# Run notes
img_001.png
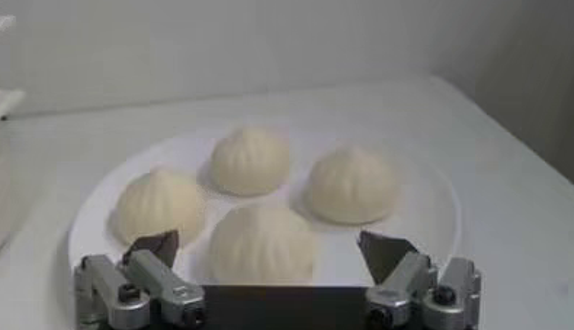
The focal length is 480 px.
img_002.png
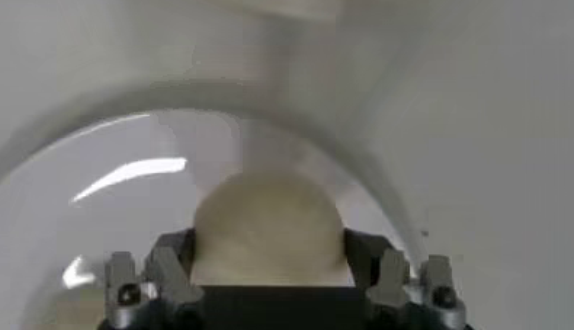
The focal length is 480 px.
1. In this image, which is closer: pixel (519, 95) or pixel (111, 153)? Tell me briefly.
Pixel (519, 95) and pixel (111, 153) differ in depth, and the closer of them is pixel (111, 153).
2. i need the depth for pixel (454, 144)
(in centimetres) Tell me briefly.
The depth of pixel (454, 144) is 38.5 centimetres.
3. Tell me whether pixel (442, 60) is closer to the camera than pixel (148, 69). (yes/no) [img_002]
no
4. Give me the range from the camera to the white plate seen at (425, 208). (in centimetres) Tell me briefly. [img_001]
The range from the camera to the white plate seen at (425, 208) is 41.5 centimetres.
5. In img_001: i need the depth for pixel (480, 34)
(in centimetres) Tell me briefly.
The depth of pixel (480, 34) is 70.7 centimetres.
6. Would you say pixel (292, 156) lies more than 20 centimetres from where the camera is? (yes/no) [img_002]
yes
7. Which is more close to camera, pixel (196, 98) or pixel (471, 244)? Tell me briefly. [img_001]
Comparing pixel (196, 98) with pixel (471, 244), the nearer to the camera is pixel (471, 244).
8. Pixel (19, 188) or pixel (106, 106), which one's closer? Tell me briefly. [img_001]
Measured from the camera, the closer of pixel (106, 106) and pixel (19, 188) is pixel (19, 188).
